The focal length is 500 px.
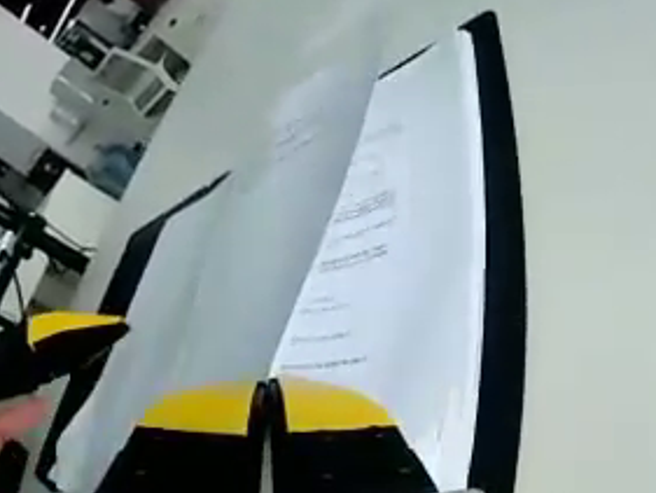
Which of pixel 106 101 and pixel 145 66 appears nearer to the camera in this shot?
pixel 145 66

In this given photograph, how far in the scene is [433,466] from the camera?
0.465 feet

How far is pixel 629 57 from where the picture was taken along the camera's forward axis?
0.166 m

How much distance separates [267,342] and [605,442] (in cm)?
16.9

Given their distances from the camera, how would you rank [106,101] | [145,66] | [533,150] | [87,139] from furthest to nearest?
1. [87,139]
2. [106,101]
3. [145,66]
4. [533,150]

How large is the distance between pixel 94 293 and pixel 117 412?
28.3cm

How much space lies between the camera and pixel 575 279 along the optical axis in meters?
0.150

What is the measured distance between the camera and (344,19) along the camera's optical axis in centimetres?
42.2

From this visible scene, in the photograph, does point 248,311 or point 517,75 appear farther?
point 248,311

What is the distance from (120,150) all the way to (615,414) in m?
4.318

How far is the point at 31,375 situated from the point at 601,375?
0.221 metres

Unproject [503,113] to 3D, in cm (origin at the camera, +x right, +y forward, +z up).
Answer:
(8.1, 21.0, 5.7)

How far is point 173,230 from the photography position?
1.510 feet

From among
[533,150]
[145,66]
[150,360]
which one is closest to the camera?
[533,150]

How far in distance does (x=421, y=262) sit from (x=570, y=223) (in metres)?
0.063

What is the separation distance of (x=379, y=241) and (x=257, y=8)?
2.236 ft

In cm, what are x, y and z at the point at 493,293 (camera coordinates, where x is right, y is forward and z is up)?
(5.9, 17.0, -1.8)

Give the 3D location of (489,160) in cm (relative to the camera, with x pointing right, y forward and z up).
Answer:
(7.0, 20.4, 3.5)

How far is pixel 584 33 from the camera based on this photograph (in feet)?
0.623

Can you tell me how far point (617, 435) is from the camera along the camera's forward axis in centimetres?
11.4

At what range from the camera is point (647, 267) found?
13.1cm

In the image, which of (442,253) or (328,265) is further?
(328,265)

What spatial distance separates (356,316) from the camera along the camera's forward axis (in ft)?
0.686
